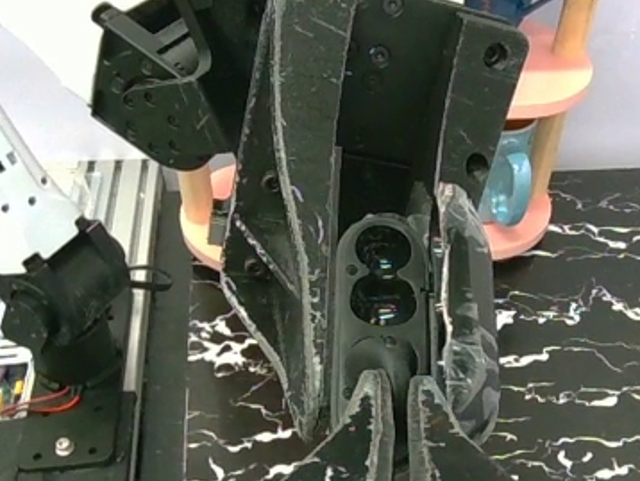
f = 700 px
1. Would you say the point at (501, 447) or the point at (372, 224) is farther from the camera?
The point at (501, 447)
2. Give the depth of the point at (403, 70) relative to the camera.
8.5 inches
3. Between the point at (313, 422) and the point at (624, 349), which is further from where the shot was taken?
The point at (624, 349)
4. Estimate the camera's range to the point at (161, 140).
13.2 inches
